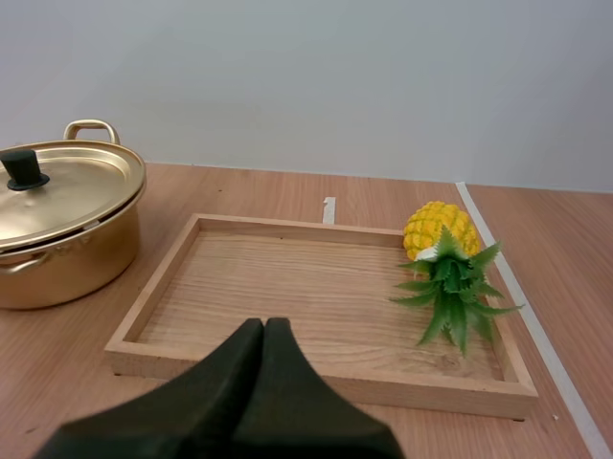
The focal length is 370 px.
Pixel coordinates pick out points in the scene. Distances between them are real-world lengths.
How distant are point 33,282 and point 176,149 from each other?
26.8cm

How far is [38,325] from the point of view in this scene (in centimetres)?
27.0

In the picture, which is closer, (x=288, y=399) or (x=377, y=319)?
(x=288, y=399)

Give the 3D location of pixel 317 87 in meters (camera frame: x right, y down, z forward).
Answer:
(0.010, -0.166, 0.420)

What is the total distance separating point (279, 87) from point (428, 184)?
0.22 m

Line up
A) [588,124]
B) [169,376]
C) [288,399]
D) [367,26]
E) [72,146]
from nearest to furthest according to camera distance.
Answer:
[288,399] < [169,376] < [72,146] < [367,26] < [588,124]

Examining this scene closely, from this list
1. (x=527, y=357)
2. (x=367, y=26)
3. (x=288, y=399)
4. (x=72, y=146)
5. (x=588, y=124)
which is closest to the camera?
(x=288, y=399)

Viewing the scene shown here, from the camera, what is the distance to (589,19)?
36.0 centimetres

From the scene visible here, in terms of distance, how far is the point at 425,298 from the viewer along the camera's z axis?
0.27 metres

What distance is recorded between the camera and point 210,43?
40.3 cm

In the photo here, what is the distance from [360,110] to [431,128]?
3.40 inches

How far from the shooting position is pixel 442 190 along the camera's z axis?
455 mm

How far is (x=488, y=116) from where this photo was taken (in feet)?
1.38

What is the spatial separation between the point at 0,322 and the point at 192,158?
0.28 m

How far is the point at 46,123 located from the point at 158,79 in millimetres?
175

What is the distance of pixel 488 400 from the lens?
214 mm

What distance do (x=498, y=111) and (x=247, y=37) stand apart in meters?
0.29

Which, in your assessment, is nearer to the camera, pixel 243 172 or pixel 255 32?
pixel 255 32

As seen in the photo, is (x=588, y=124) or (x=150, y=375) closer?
(x=150, y=375)

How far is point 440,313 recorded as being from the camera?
24.7cm

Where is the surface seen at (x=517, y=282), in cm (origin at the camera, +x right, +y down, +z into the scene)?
(18.2, 4.3, 32.2)

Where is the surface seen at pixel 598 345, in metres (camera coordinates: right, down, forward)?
(0.210, 0.082, 0.267)

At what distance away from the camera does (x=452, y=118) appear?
42.6 cm
